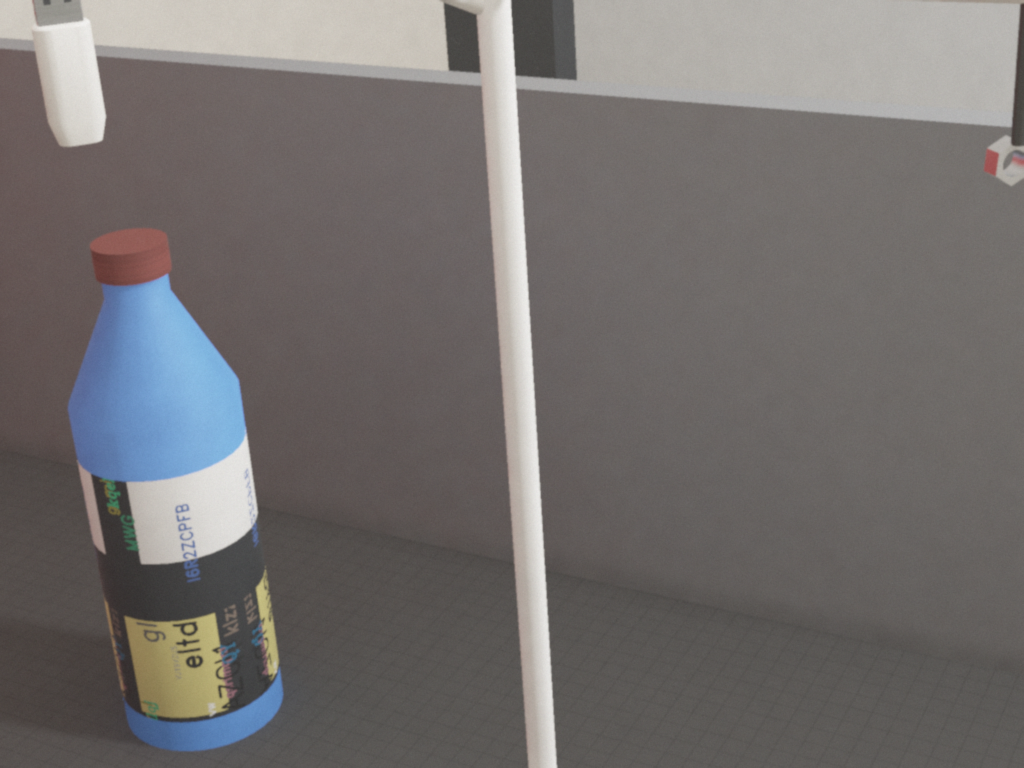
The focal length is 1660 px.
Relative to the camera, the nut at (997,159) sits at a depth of 389 mm.
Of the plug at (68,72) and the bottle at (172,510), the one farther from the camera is the bottle.
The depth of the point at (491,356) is 819 mm.
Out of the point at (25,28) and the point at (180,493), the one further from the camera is the point at (25,28).
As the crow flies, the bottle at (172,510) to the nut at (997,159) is 387 mm.
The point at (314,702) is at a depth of 742 mm.
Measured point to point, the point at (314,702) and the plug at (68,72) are 379 mm apart.
